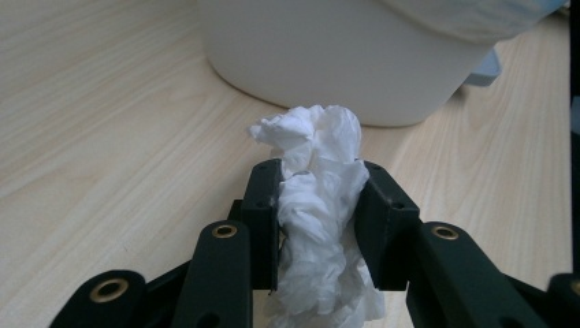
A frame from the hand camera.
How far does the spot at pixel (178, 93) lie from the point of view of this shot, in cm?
19.0

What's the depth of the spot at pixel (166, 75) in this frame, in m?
0.197

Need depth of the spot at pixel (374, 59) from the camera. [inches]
6.0

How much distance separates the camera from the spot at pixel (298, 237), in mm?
86

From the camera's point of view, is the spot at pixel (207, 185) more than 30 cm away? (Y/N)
N

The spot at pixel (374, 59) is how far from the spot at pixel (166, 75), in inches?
5.3

